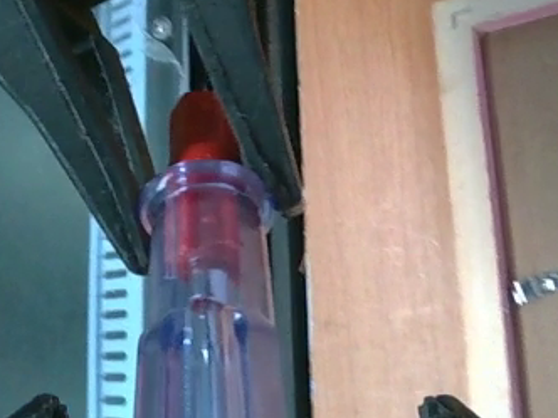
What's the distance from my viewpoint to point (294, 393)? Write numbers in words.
twenty-nine centimetres

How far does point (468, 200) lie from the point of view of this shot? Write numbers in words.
twenty-five centimetres

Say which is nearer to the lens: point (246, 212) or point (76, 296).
point (246, 212)

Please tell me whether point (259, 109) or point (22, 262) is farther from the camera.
point (22, 262)

